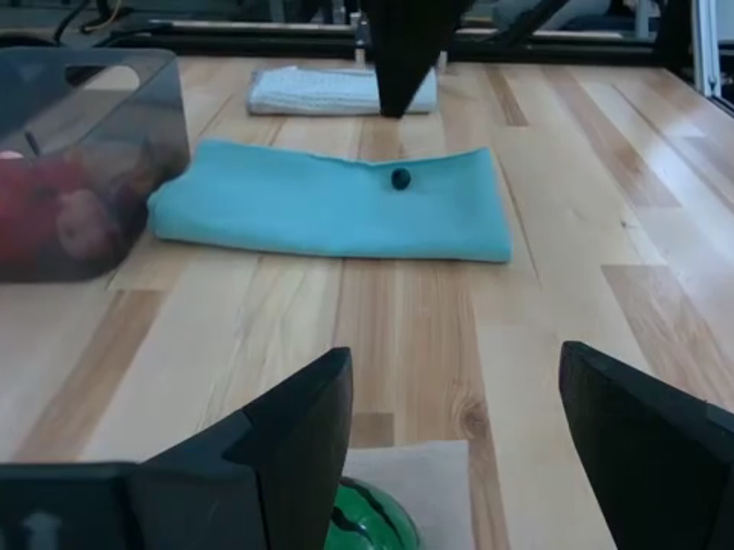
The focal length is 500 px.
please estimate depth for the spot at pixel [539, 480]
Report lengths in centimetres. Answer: Approximately 20.0 centimetres.
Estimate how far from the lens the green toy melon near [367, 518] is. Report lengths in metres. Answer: 0.123 metres or so.
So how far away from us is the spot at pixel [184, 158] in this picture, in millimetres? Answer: The camera is 417 millimetres from the spot at pixel [184, 158].
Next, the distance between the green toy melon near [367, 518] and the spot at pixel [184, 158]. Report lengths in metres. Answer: ~0.364 metres
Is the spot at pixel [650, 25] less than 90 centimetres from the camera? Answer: Yes
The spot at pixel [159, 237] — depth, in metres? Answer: That's 0.343 metres.
